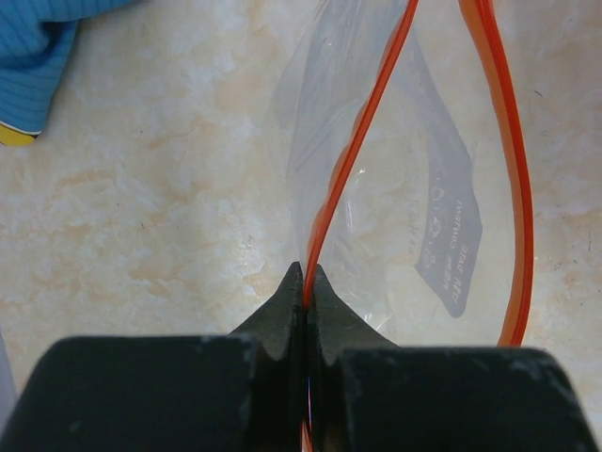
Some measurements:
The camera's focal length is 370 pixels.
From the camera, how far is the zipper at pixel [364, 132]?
Roughly 31.3 centimetres.
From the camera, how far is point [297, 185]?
Roughly 32.9 centimetres.
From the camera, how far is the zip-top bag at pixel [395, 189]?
Roughly 31.4 centimetres.
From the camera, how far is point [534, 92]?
Roughly 28.5 centimetres.
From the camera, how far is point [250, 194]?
Roughly 33.9 centimetres.
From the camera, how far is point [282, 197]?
Roughly 33.4 centimetres.
